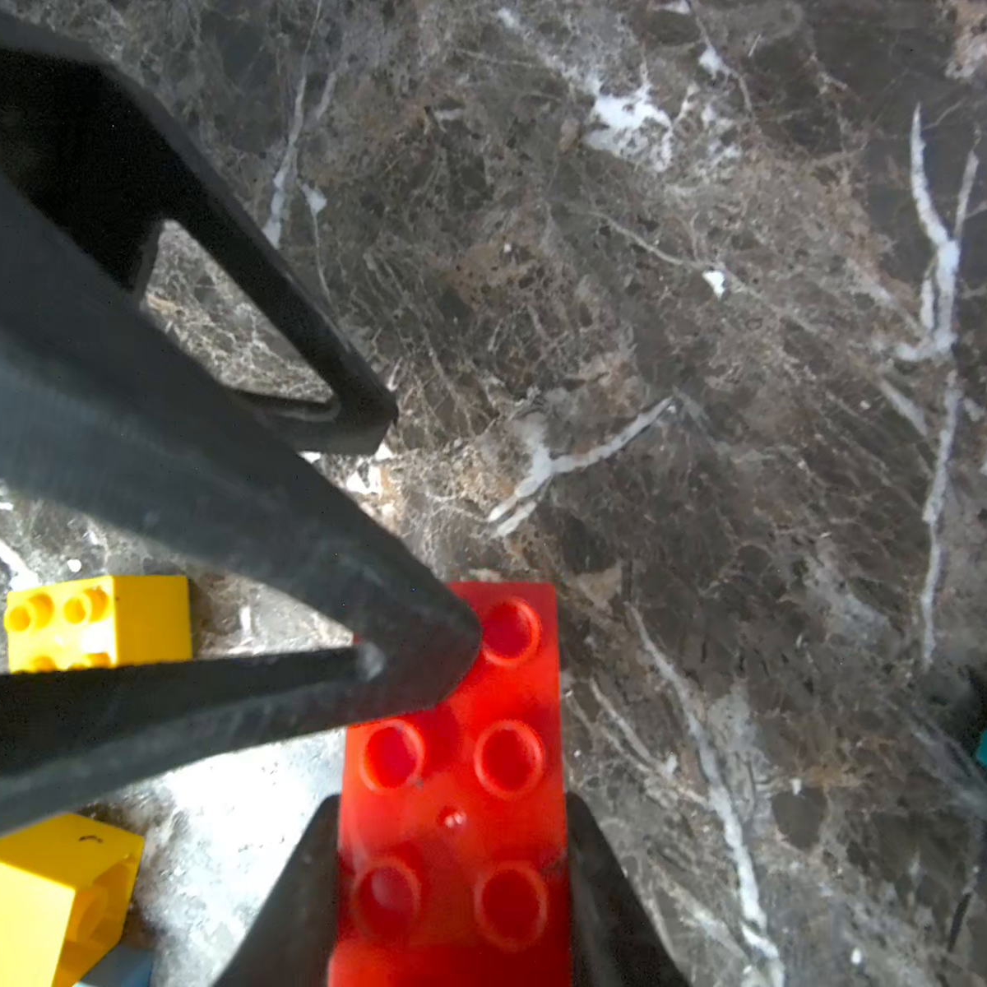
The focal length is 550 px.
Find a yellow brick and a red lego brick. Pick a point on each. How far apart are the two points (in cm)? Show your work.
Yellow brick: at (107, 622), depth ~ 15.2 cm
Red lego brick: at (452, 790), depth ~ 7.5 cm
Gap in the image plane ~ 9.4 cm
Depth gap = 15.2 - 7.5 = 7.7 cm
Total distance = sqrt(gap in the image plane**2 + depth gap**2) = sqrt(9.4**2 + 7.7**2) = 12.2 cm
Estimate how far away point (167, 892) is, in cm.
18.0
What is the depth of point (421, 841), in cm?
7.3
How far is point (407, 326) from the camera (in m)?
0.193
